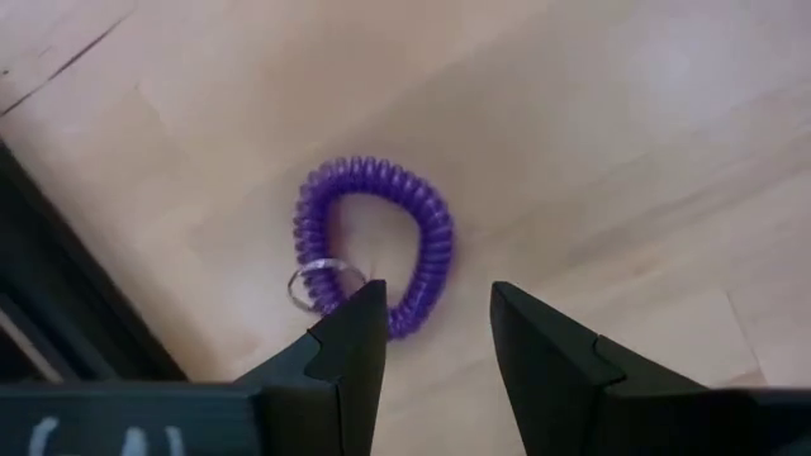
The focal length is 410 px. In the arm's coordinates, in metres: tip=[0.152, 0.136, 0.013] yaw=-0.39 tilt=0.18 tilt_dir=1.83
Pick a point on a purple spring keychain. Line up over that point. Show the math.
Purple spring keychain: at (371, 241)
Going straight down, the gripper lands at: (448, 284)
Offset right in the image ≈ -0.025 m
Offset up in the image ≈ 0.011 m
Image right, in the arm's axes = (cos(yaw), sin(yaw)) = (cos(-0.39), sin(-0.39)) = (0.925, -0.380)
Image up, in the arm's axes = (-sin(yaw), cos(yaw)) = (0.380, 0.925)
Move = offset right × image right + offset up × image up = -0.025 × (0.925, -0.380) + 0.011 × (0.380, 0.925) = (-0.019, 0.020) m
Goal = tip + move = (0.152, 0.136) + (-0.019, 0.020) = (0.133, 0.156) m
Distance to move = √((-0.019)² + 0.020²) = 0.028 m
Lined up to begin with (within 0.02 m)? 0.028 ≥ 0.02, so no
